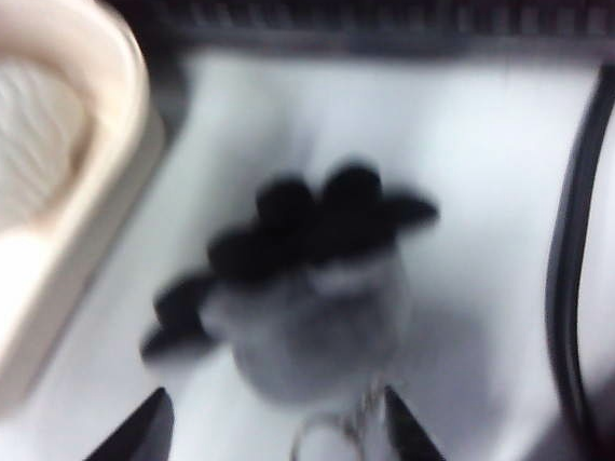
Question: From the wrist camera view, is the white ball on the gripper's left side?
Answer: yes

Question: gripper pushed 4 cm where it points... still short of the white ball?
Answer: yes

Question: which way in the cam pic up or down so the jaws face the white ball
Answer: Up, toward the white ball.

